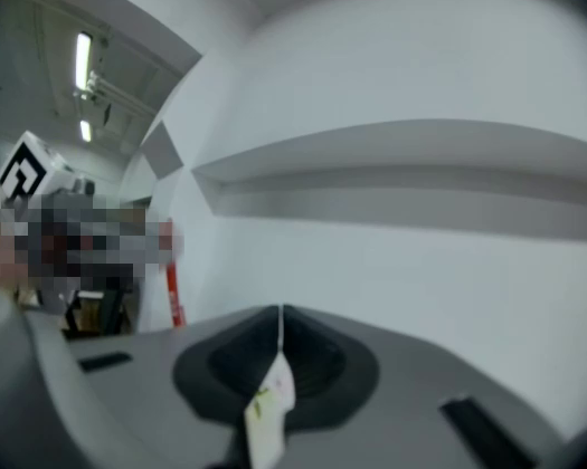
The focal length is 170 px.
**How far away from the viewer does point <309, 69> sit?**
Maybe 0.35 m.

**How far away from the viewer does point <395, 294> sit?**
Maybe 0.33 m.

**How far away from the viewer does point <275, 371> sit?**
Maybe 0.42 m.

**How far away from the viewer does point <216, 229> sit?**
Maybe 0.66 m.

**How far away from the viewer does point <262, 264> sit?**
Maybe 0.52 m.

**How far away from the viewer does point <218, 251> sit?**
Maybe 0.63 m.

